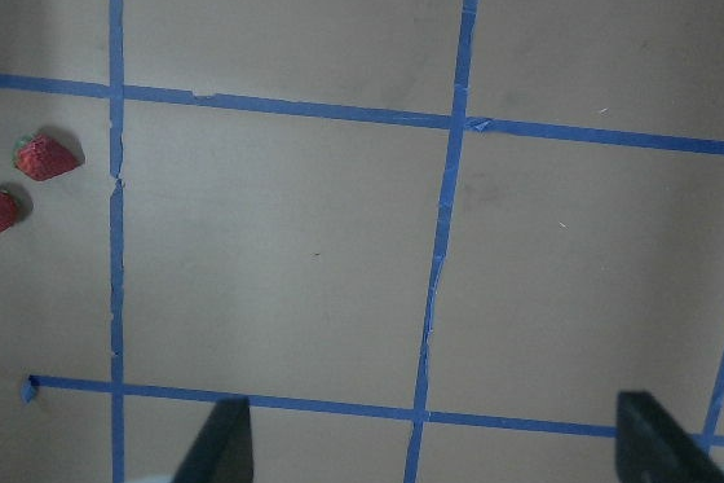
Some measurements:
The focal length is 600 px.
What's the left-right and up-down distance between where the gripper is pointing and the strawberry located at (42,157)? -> 0.25 meters to the left; 0.06 meters up
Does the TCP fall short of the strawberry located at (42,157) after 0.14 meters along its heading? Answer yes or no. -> yes
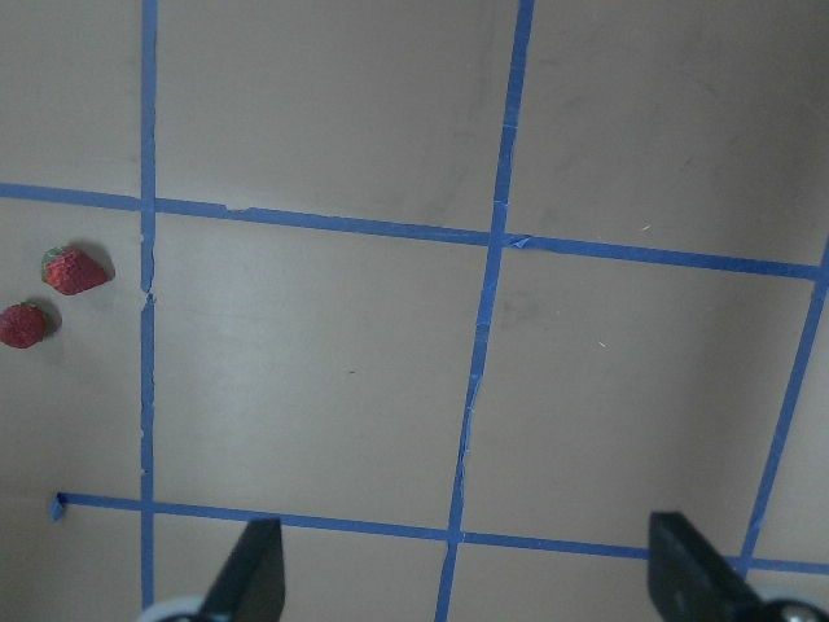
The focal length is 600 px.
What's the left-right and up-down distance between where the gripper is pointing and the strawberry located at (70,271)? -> 0.24 meters to the left; 0.06 meters up
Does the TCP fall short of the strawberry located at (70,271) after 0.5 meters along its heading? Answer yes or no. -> no
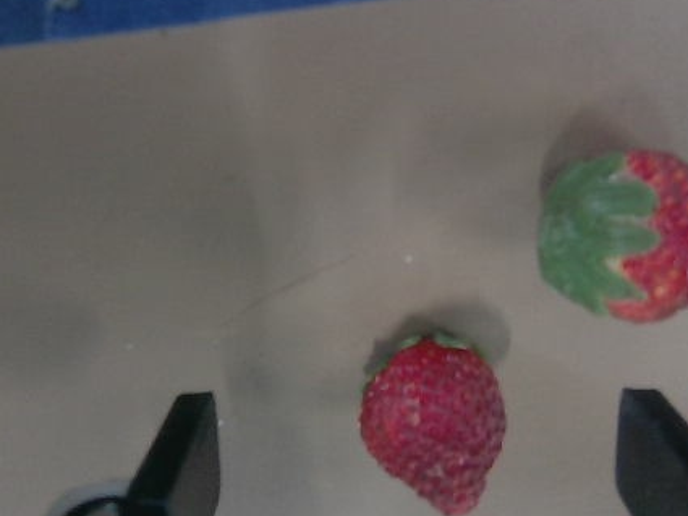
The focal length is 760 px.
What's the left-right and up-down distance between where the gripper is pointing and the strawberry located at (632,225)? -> 0.03 meters to the right; 0.05 meters up
